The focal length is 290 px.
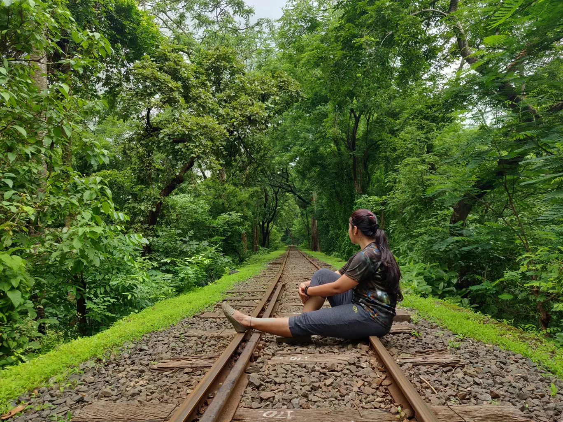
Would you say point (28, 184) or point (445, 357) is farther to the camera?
point (28, 184)

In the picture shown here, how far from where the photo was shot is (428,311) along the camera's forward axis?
459 centimetres

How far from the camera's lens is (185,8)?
1583 centimetres

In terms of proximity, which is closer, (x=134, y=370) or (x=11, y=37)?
(x=134, y=370)

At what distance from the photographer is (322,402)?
6.85 ft

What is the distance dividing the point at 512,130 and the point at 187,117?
748 cm

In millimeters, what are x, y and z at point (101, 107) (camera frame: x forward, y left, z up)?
(3930, 2472, 1424)

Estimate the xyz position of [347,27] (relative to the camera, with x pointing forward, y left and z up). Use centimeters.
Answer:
(840, -193, 538)

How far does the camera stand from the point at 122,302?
5879 mm

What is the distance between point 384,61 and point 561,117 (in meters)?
5.10

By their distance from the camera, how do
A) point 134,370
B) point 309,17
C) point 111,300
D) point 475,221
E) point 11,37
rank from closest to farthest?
point 134,370 → point 11,37 → point 111,300 → point 475,221 → point 309,17

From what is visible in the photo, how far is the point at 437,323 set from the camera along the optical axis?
4016 millimetres

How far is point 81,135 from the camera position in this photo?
13.4ft

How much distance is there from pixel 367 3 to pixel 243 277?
29.0ft

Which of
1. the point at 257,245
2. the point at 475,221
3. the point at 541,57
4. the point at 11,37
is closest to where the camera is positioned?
the point at 11,37

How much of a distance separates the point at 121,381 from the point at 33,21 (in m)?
4.18

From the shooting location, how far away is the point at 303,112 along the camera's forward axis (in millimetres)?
16234

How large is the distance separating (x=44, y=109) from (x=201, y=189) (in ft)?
26.9

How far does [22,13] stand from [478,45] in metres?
8.93

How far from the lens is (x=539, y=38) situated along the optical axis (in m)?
3.98

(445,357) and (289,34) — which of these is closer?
(445,357)

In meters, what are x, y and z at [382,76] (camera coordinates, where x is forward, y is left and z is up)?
(9.01, -3.16, 4.22)

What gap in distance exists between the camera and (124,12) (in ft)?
31.2
